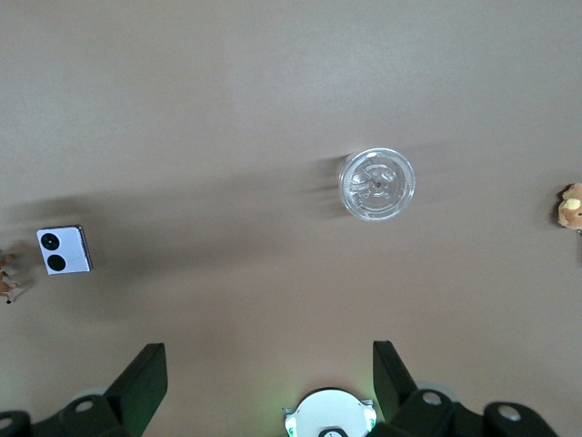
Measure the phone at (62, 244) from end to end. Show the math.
Actual size ~ 8.5 cm
Endpoints: (58, 227), (69, 273)
Size in the image = sqrt((69 - 58)**2 + (273 - 227)**2) = 47 px
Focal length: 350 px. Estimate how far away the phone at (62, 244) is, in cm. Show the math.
Distance from the camera = focal length * actual size / size in the image = 350 * 8.5 / 47 = 63.3 cm
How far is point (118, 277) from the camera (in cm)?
64.5
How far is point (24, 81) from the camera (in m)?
0.552
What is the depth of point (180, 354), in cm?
69.1
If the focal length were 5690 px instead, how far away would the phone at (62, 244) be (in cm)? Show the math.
Distance from the camera = focal length * actual size / size in the image = 5690 * 8.5 / 47 = 1029.0 cm
